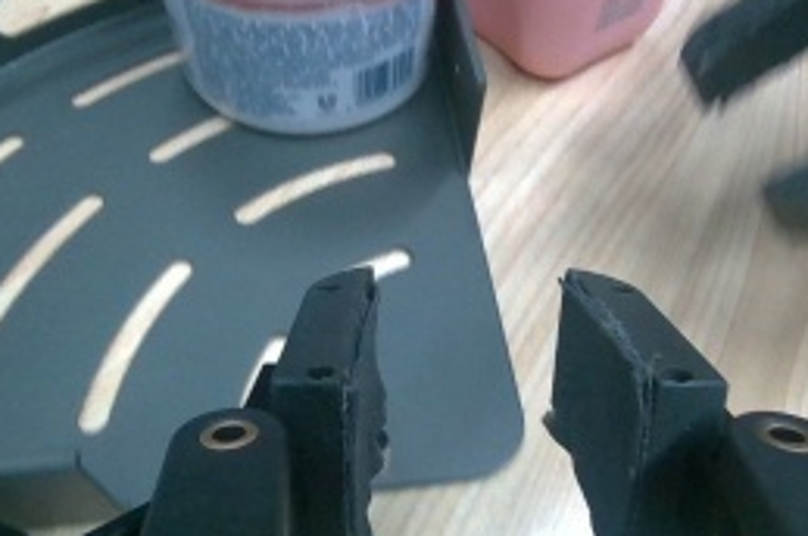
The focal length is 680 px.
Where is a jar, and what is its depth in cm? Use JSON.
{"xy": [301, 7], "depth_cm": 18.7}
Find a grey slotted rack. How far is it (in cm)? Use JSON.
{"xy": [4, 428], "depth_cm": 17.1}
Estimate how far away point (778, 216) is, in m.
0.142
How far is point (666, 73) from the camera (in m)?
0.263
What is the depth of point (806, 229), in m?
0.142
